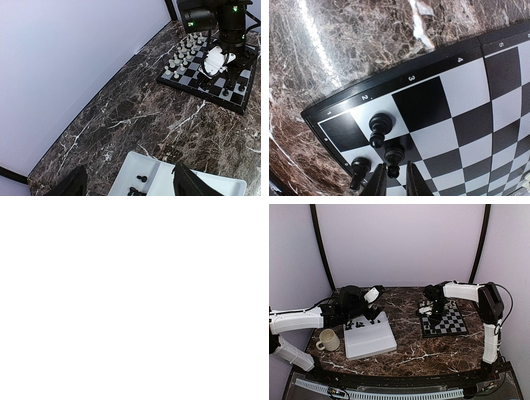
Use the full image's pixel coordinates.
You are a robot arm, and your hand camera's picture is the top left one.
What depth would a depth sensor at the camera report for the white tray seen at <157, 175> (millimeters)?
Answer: 265 millimeters
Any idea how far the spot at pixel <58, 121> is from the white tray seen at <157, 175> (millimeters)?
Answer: 440 millimeters
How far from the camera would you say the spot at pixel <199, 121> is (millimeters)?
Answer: 307 millimeters
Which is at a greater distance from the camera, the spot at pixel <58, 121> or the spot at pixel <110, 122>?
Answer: the spot at pixel <58, 121>
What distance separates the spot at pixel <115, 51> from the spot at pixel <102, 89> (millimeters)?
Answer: 173 millimeters
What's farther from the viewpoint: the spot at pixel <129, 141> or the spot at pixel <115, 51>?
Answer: the spot at pixel <115, 51>
